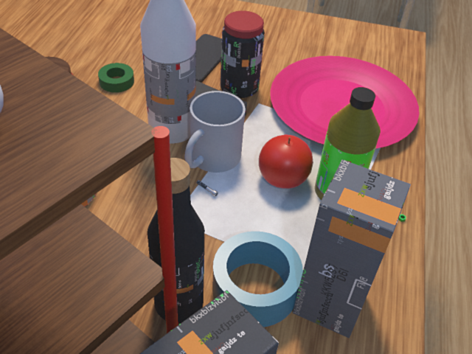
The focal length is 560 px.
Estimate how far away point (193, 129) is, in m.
0.79
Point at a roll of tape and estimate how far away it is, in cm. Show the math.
Pixel: (116, 82)
Edge pixels: (98, 77), (133, 77)
Apparent size = 133 − 98 = 35 px
Physical size ≈ 6.0 cm
Depth = focal length × physical size / apparent size = 560 × 6.0 / 35 = 96.0 cm
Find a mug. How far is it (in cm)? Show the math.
Pixel: (215, 139)
Edge pixels: (211, 171), (220, 91)
Apparent size = √((220 − 211)² + (171 − 91)²) = 81 px
Physical size ≈ 11.9 cm
Depth = focal length × physical size / apparent size = 560 × 11.9 / 81 = 82.3 cm
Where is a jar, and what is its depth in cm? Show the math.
Pixel: (242, 53)
Edge pixels: (221, 53), (262, 55)
Apparent size = √((262 − 221)² + (55 − 53)²) = 41 px
Physical size ≈ 6.7 cm
Depth = focal length × physical size / apparent size = 560 × 6.7 / 41 = 91.5 cm
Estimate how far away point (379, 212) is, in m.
0.52
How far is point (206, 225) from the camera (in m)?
0.76
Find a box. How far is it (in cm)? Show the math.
Pixel: (348, 245)
Edge pixels: (312, 236), (381, 261)
Apparent size = √((381 − 312)² + (261 − 236)²) = 73 px
Physical size ≈ 7.1 cm
Depth = focal length × physical size / apparent size = 560 × 7.1 / 73 = 54.5 cm
